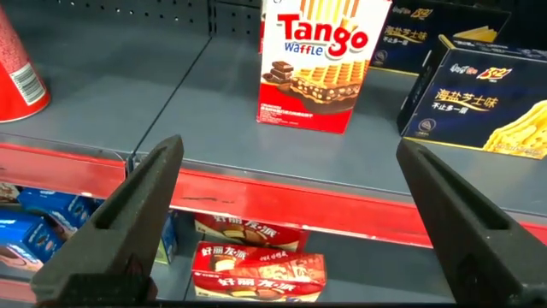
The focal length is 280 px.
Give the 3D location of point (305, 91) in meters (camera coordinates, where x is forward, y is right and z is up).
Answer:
(0.283, 0.032, 0.063)

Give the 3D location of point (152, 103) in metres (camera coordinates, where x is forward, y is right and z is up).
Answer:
(0.317, -0.139, 0.058)

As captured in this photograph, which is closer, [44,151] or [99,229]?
[99,229]

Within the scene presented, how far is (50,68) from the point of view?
0.34 meters

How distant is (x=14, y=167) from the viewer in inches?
10.26

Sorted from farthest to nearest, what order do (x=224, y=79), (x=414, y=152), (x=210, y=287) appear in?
(x=210, y=287) > (x=224, y=79) > (x=414, y=152)

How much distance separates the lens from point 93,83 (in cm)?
33.2

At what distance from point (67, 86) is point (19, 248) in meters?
0.36

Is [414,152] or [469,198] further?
[414,152]

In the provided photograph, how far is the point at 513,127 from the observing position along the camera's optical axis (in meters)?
0.30

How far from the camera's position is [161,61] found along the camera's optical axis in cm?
38.6

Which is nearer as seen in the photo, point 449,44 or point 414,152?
point 414,152

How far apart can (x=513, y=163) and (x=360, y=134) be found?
0.18 metres

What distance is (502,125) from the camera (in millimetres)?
299

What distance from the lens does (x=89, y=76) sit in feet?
1.12

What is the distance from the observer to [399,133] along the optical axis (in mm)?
333

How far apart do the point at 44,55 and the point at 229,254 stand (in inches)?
16.54

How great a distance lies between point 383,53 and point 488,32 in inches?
5.71

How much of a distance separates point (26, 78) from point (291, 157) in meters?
0.27

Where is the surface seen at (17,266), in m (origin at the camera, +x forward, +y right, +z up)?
(0.547, -0.512, -0.225)

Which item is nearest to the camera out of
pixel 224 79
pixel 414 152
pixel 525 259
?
pixel 525 259

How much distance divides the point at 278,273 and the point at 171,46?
0.42 meters

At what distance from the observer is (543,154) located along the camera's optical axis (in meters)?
0.32
